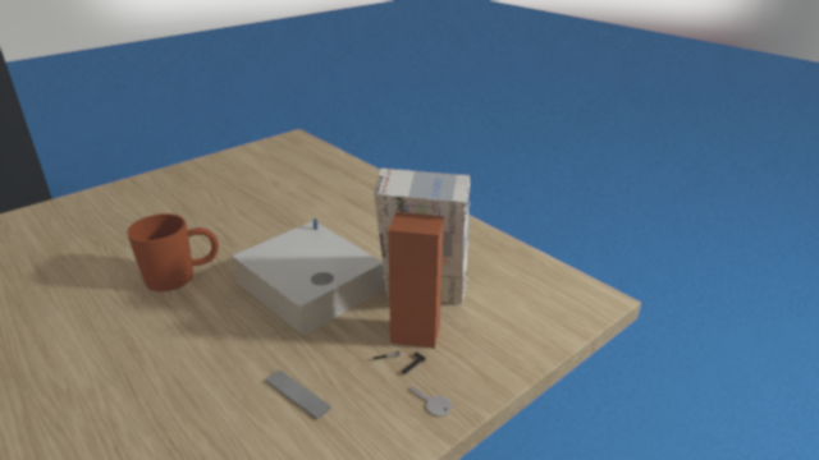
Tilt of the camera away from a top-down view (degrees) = 59
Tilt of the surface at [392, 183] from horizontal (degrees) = 17
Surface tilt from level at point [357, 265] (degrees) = 0
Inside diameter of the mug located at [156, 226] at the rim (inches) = 3
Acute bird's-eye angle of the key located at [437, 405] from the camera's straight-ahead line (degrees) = 65
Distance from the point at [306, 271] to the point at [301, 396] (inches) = 7
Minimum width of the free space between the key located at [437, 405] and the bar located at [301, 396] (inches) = 3
